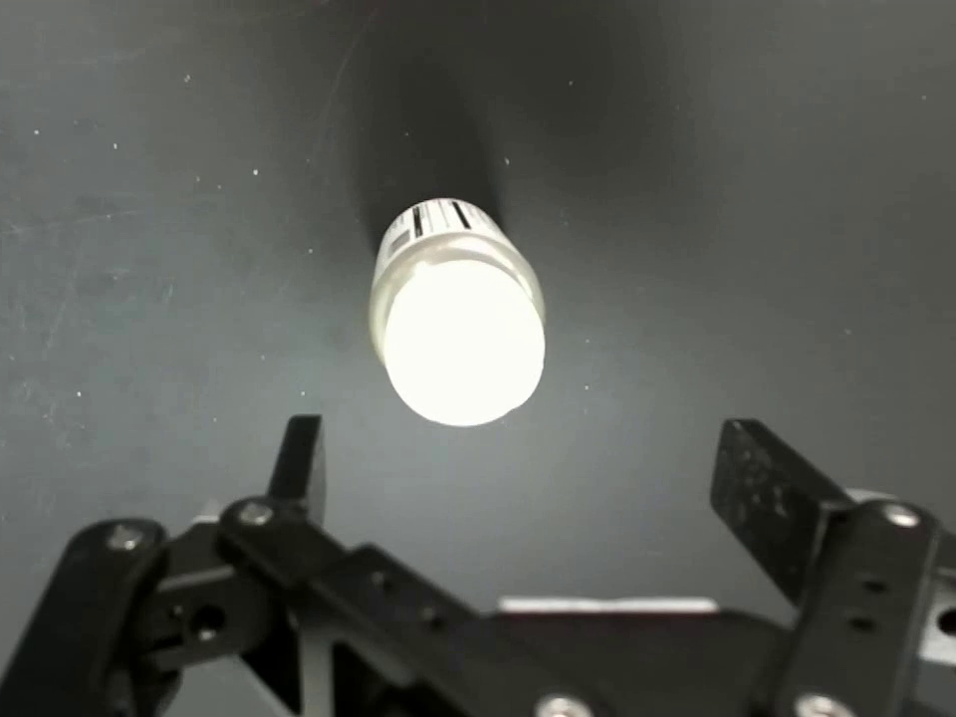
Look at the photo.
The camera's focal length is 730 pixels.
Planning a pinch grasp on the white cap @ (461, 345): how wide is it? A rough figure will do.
around 4 cm

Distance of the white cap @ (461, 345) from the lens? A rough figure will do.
around 18 cm

